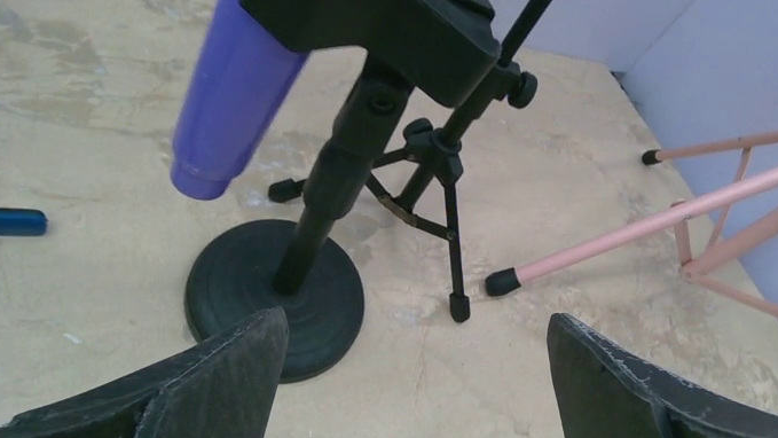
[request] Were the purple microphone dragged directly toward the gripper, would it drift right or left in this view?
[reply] right
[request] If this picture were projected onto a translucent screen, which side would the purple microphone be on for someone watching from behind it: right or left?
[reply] right
